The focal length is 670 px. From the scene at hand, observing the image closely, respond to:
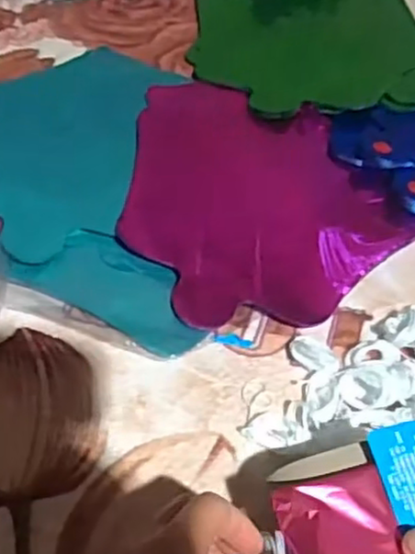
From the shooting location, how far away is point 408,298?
0.498m

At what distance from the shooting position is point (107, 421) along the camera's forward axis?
0.412 meters

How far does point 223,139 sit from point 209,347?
0.651ft

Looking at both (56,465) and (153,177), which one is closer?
(56,465)

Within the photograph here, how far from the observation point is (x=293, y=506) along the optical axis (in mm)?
323

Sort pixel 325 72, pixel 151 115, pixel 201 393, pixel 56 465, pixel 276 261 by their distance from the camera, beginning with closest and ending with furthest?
pixel 56 465 → pixel 201 393 → pixel 276 261 → pixel 151 115 → pixel 325 72

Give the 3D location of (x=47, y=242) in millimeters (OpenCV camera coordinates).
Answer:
(-117, -25, 490)

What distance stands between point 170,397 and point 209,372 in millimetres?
33

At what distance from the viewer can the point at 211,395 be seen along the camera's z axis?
43.0cm

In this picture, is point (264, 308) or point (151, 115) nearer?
point (264, 308)

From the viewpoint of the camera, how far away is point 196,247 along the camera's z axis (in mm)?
488

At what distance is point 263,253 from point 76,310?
0.142 metres

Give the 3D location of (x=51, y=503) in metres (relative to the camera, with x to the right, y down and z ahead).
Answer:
(-0.091, 0.132, 0.375)

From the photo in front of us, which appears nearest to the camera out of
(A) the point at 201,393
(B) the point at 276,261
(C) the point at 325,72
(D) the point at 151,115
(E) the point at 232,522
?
(E) the point at 232,522

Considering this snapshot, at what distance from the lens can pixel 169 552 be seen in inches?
10.81

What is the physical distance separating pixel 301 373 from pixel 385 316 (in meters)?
0.081

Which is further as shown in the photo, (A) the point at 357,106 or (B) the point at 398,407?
(A) the point at 357,106

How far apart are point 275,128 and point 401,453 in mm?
338

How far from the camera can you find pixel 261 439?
0.409 m

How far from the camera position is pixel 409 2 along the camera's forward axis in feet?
2.540

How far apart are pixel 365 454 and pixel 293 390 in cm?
9.3

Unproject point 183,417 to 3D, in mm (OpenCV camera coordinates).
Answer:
(-15, 89, 417)

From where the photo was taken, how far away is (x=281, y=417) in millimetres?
416
